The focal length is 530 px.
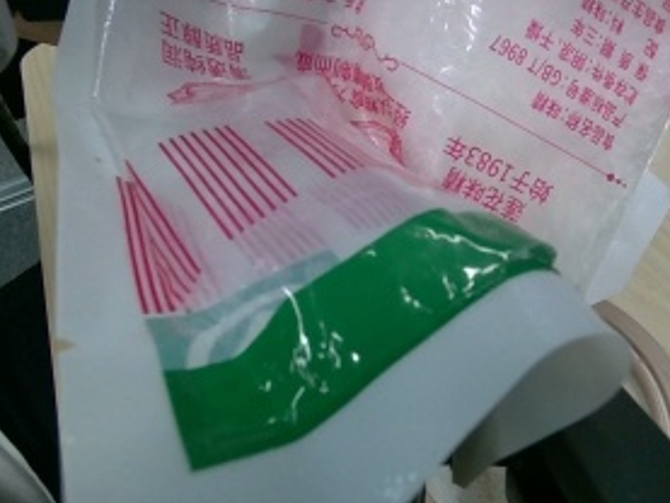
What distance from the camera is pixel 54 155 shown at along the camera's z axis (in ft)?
1.198

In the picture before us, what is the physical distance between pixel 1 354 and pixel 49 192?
0.111 m

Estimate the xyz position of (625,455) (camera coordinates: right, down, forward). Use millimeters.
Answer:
(34, 24, 58)

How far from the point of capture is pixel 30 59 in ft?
1.453

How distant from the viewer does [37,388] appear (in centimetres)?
35.1

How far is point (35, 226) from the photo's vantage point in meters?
1.295

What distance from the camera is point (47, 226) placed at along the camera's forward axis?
0.326 m

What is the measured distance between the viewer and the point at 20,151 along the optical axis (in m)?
0.376

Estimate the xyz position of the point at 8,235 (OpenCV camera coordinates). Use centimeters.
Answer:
(-74.0, -3.7, 129.1)

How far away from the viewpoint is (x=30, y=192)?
1.358m

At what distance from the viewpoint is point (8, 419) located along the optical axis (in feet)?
1.109

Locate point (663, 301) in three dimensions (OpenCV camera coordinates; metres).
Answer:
(0.151, 0.023, 0.225)

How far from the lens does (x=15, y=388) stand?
35.0cm
